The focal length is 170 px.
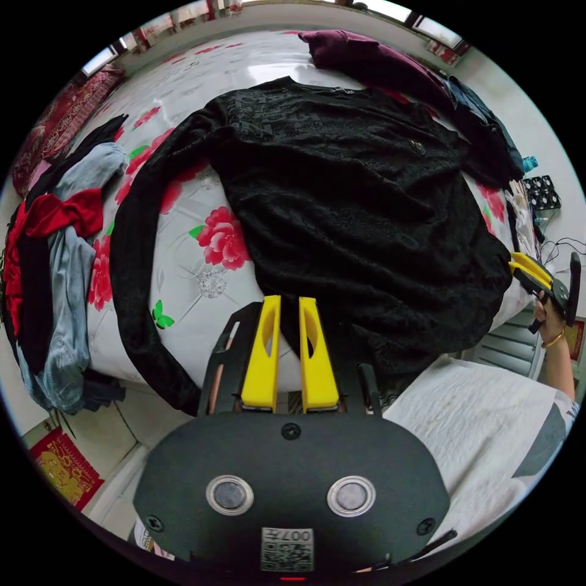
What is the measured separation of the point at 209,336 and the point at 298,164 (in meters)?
0.24

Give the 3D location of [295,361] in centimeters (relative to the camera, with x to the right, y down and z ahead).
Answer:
(-0.1, 7.3, 19.2)

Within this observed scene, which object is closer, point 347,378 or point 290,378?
point 347,378

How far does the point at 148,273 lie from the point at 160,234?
0.185ft

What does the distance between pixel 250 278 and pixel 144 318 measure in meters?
0.15

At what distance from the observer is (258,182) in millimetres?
177

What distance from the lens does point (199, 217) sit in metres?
0.19

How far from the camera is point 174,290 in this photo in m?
0.19

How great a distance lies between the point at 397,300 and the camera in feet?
0.60

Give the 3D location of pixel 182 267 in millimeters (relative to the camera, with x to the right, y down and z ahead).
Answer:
(-143, -38, 187)

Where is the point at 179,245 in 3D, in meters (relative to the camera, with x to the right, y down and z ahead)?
(-0.151, -0.068, 0.187)

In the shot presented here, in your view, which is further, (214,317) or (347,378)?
(214,317)

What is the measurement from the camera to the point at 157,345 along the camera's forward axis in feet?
0.55

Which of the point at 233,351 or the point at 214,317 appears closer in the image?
the point at 233,351

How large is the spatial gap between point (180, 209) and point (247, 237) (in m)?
0.11

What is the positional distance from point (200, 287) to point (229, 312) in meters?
0.05

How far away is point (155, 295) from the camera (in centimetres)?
18.6

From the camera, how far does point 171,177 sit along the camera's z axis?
178mm

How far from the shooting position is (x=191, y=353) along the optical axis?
188 mm

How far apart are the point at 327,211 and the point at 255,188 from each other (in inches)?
3.52

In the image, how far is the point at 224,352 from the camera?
3.07 inches
